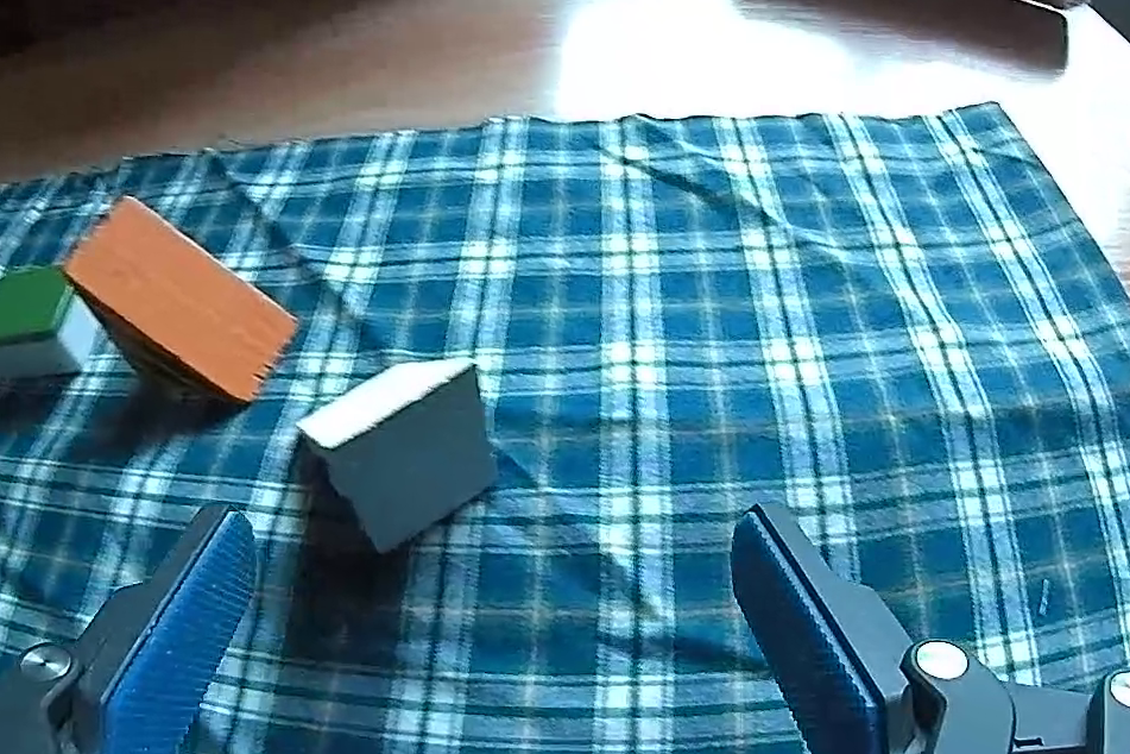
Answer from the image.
Q1. If you stuck a marker halfway between the orange block @ (168,300) and the white-topped block @ (405,445), which side of the marker would the orange block @ (168,300) be on, left or right? Return JSON.
A1. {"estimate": "left"}

Q2. In a frame centered on the white-topped block @ (405,445) with image x pointing right, is the x coordinate of the orange block @ (168,300) negative or positive? Return JSON.
A2. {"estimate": "negative"}

Q3. Ranking the objects by how close they appear to the image's bottom edge, closest first, does the orange block @ (168,300) rank above the white-topped block @ (405,445)? Return JSON.
A3. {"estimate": "no"}

